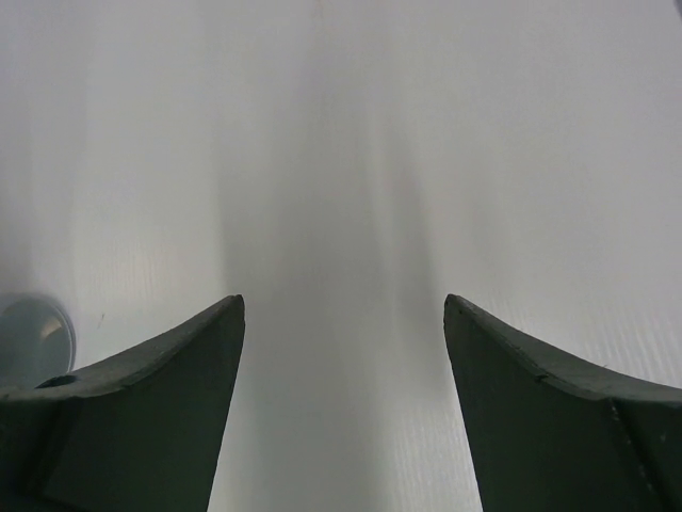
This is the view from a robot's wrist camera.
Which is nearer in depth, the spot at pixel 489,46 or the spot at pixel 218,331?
The spot at pixel 218,331
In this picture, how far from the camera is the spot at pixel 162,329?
Approx. 28.1 centimetres
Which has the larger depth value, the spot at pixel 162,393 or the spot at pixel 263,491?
The spot at pixel 263,491
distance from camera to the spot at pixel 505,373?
Approx. 9.4 centimetres
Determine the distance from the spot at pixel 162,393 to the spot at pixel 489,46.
Approx. 28.4 centimetres
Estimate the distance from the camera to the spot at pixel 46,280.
Approx. 30.5 centimetres
